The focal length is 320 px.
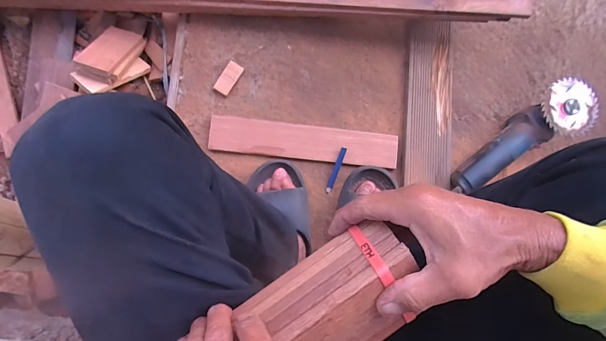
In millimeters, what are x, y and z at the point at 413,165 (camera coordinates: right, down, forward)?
(212, -9, 620)

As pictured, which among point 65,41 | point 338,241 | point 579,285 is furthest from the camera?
point 65,41

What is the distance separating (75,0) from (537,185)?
752 mm

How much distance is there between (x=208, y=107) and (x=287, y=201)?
0.237 meters

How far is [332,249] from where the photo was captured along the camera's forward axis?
259mm

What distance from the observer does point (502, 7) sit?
1.854 feet

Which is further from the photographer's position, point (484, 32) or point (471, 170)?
point (484, 32)

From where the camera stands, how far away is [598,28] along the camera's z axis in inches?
27.82

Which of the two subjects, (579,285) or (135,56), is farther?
(135,56)

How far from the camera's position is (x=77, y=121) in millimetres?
190

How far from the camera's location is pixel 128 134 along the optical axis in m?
0.202

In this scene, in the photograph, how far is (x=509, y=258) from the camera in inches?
7.92

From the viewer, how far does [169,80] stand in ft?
2.047

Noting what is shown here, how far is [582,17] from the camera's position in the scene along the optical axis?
0.706 metres

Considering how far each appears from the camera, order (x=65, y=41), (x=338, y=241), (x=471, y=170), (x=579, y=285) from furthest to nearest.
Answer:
(x=65, y=41), (x=471, y=170), (x=338, y=241), (x=579, y=285)

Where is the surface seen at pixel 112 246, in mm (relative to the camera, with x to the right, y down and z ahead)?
(-121, 48, 207)

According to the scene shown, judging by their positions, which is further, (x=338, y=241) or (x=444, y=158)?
(x=444, y=158)

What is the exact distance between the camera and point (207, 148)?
601mm

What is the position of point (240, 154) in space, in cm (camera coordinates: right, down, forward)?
(-11.7, -3.1, 61.1)

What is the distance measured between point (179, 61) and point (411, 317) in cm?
58.9

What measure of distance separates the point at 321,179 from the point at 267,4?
33.6 centimetres

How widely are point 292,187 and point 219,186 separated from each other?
28.6 cm

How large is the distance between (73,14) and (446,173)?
2.626 ft
